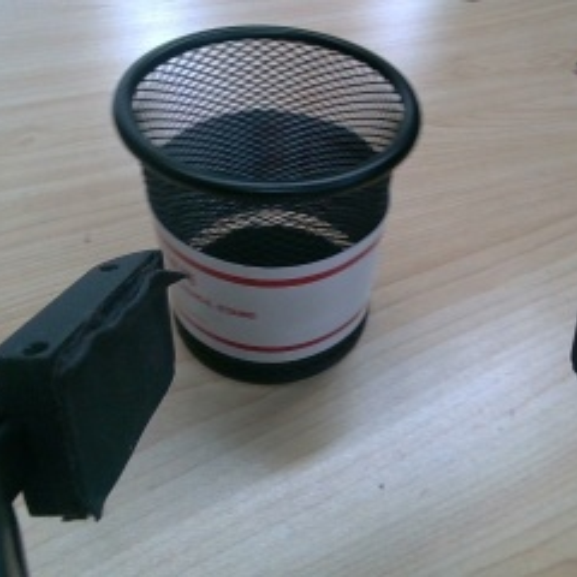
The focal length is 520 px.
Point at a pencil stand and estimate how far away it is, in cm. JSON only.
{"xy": [268, 114], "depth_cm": 18.8}
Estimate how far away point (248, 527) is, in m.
0.169
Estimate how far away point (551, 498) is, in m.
0.184
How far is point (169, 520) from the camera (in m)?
0.167
